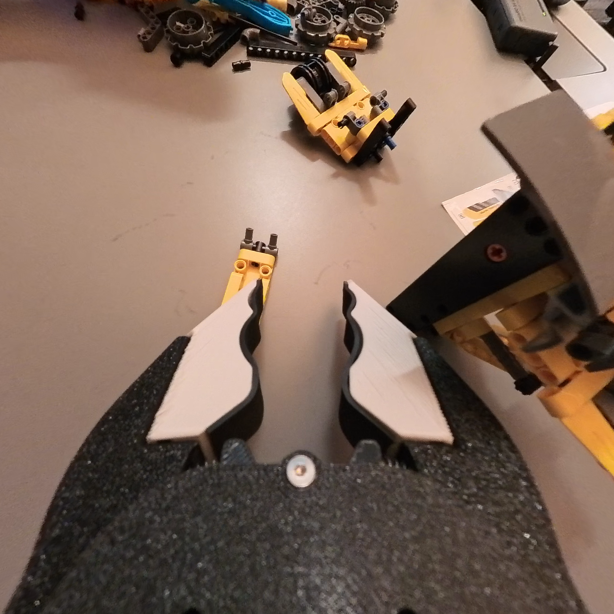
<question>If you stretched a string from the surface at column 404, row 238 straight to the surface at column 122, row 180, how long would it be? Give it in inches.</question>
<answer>8.1 inches</answer>
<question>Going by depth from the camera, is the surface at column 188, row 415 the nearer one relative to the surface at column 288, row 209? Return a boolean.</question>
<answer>True</answer>
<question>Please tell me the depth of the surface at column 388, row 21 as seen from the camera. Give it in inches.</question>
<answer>11.2 inches</answer>
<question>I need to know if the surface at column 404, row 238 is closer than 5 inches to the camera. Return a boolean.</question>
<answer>False</answer>
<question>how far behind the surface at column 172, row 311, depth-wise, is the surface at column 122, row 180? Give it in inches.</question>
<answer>0.9 inches</answer>
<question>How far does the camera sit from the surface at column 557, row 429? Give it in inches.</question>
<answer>6.4 inches</answer>
